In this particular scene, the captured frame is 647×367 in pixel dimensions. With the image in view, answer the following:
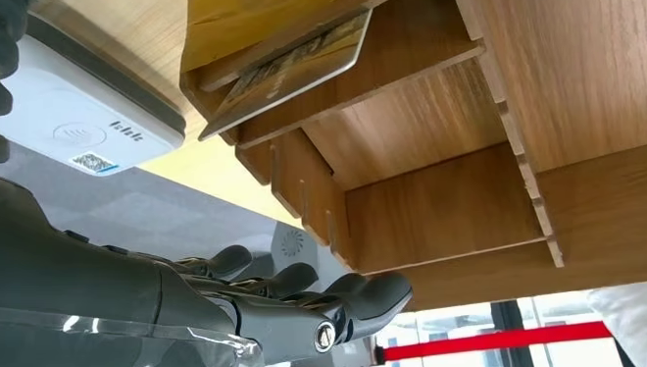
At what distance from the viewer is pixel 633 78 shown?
18.3 cm

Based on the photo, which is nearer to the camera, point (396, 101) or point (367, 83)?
point (367, 83)

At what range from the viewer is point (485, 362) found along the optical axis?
3.624 meters

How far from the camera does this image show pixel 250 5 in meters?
0.155

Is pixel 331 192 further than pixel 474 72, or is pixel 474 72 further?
pixel 331 192

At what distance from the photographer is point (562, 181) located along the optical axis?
0.220 metres

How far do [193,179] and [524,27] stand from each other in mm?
293

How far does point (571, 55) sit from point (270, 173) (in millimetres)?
135

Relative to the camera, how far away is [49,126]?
0.236m

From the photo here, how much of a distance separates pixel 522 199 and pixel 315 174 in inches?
4.00

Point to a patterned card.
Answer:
[290, 70]

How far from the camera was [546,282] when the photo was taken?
208 millimetres

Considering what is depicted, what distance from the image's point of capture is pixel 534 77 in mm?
188

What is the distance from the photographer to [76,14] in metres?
0.202

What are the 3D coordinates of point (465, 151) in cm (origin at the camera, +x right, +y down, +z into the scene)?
(7.2, -1.6, 22.2)

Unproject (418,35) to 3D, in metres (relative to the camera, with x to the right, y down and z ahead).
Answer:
(0.032, -0.050, 0.145)

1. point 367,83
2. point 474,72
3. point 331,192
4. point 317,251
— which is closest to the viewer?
point 367,83

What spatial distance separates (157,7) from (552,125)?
0.200 meters
